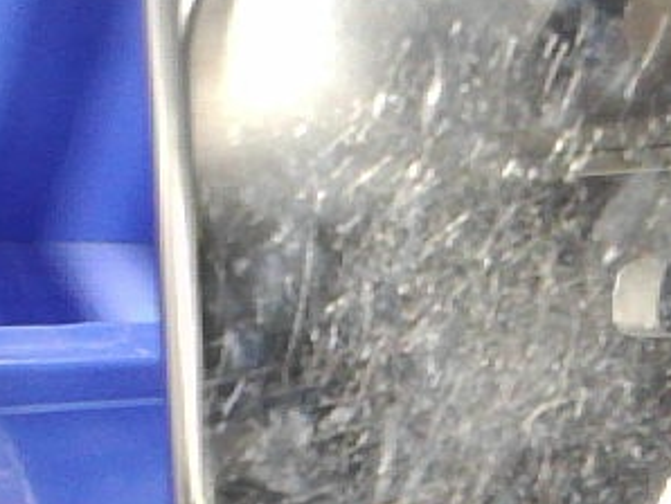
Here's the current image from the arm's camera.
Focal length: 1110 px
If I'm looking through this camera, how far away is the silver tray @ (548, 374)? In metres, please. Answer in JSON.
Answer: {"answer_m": 0.172}
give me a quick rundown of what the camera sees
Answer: A shiny, scuffed silver metal surface with a smooth raised rim takes up most of the view, with a bright glare near the top. Left of the rim there's blue plastic that looks like part of a bin. A small pale object or reflection shows at the right edge.
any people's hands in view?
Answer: no, none visible
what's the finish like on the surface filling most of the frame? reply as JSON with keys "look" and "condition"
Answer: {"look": "shiny silver metal", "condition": "heavily scratched"}
